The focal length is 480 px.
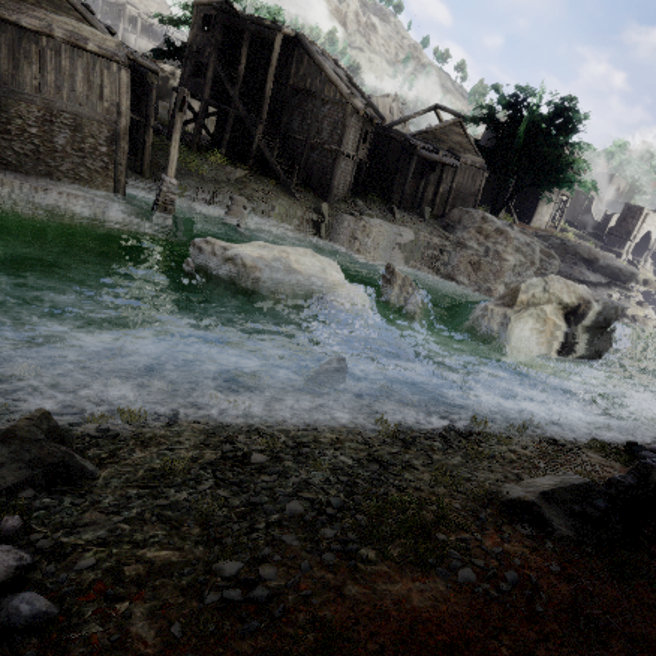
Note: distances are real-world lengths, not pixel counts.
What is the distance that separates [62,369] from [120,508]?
5.24 m

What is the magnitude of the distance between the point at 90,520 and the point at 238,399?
12.9ft

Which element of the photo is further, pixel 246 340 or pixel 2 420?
pixel 246 340

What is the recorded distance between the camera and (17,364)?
29.6 ft

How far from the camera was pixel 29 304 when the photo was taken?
12.8 meters

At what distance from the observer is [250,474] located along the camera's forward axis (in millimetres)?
6098

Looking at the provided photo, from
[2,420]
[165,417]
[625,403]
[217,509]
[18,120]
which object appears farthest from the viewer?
[18,120]

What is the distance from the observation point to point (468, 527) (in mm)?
5170

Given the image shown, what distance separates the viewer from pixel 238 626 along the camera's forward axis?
11.4ft

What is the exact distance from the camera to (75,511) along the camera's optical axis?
4.90m

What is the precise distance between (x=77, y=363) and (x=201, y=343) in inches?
129

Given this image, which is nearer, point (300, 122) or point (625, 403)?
point (625, 403)

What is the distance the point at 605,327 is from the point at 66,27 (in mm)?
26033

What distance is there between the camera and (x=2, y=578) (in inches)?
144

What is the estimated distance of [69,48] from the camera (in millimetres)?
21500

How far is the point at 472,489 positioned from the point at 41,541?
15.7 feet

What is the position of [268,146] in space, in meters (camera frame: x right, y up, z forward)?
(-3.79, 12.24, 35.26)

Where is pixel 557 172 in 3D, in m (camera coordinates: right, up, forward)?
(22.64, 15.05, 46.48)

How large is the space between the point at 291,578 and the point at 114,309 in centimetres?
1131

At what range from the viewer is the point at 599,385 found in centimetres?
1723

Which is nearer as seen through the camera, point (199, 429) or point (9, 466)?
point (9, 466)

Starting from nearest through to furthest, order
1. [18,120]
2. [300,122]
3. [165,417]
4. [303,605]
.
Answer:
[303,605] → [165,417] → [18,120] → [300,122]

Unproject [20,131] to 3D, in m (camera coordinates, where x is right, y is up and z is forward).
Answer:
(-12.02, 7.63, 21.78)
